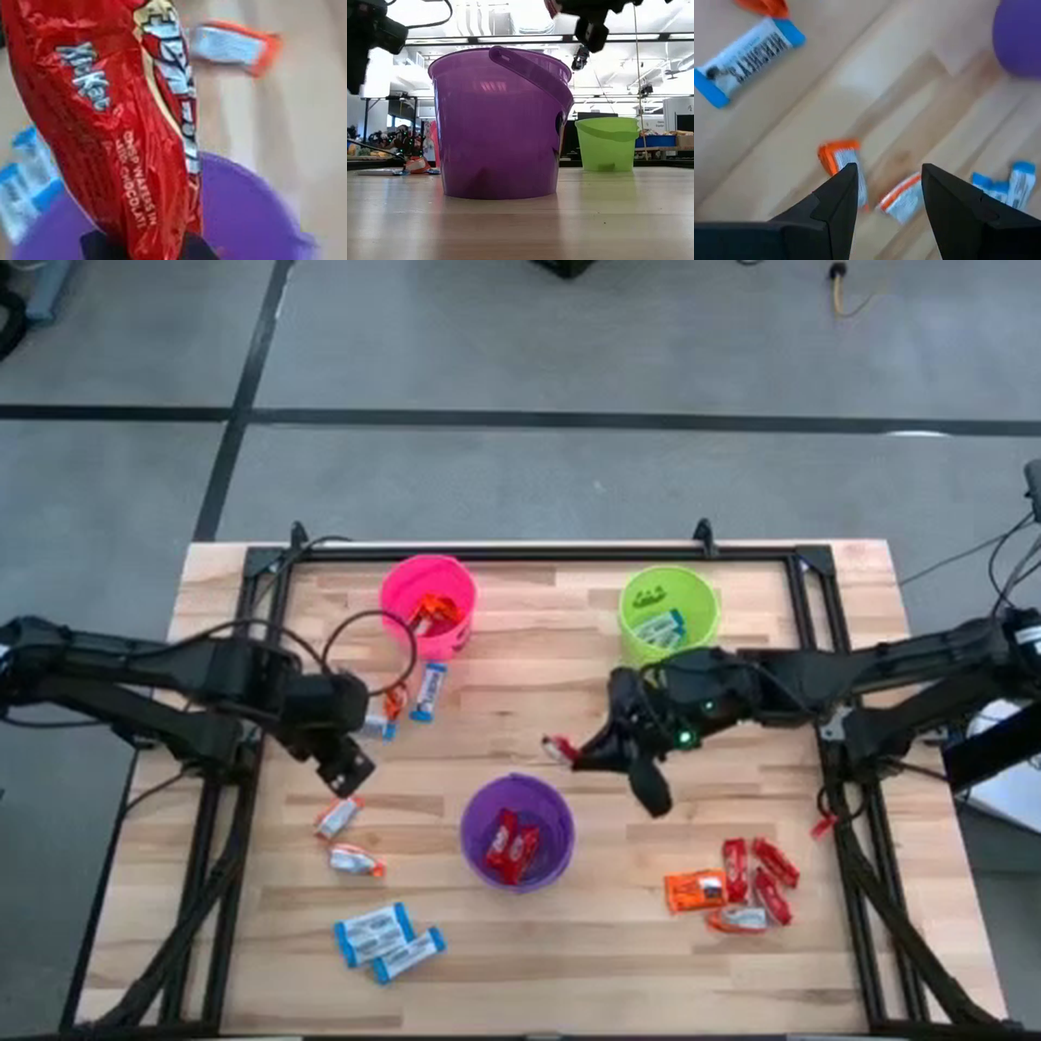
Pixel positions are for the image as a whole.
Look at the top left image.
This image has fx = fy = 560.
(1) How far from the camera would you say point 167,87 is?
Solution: Roughly 10.5cm.
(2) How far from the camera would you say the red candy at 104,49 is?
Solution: Roughly 10.2cm.
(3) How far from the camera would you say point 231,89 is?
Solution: Roughly 46.6cm.
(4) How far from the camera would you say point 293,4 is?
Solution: Roughly 50.9cm.
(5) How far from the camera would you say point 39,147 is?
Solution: Roughly 47.8cm.
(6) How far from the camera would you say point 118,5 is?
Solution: Roughly 10.4cm.
